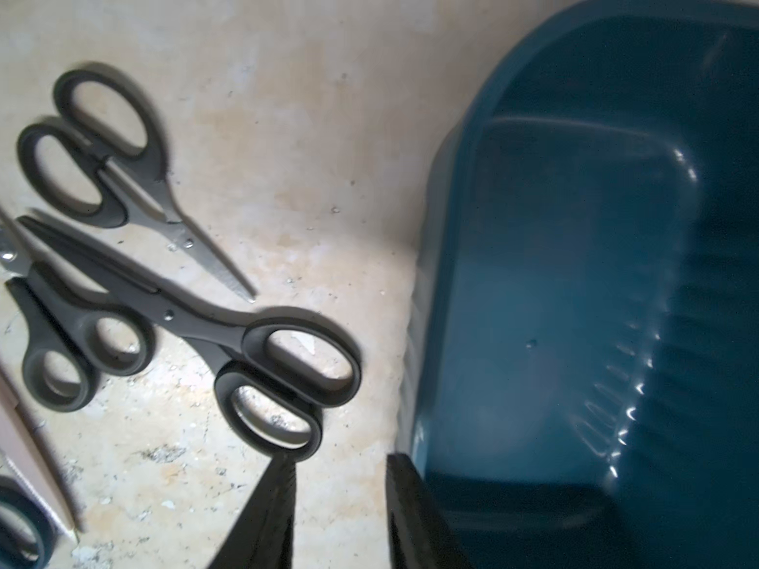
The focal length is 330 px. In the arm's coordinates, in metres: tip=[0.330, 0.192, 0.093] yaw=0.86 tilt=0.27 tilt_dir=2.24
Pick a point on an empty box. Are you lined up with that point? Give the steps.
Empty box: pixel (561, 303)
Going straight down, the gripper lands at: (325, 356)
Gap right in the image ~ 0.124 m
Gap up in the image ~ 0.028 m
Image right, in the arm's axes = (cos(yaw), sin(yaw)) = (cos(0.86), sin(0.86)) = (0.652, 0.758)
Image up, in the arm's axes = (-sin(yaw), cos(yaw)) = (-0.758, 0.652)
Move = gap right * image right + gap up * image up = 0.124 * (0.652, 0.758) + 0.028 * (-0.758, 0.652) = (0.060, 0.112) m
Goal = tip + move = (0.330, 0.192) + (0.060, 0.112) = (0.390, 0.304) m
Distance to move = sqrt(0.060**2 + 0.112**2) = 0.127 m
Lined up (within 0.02 m)? 0.127 >= 0.02, so no
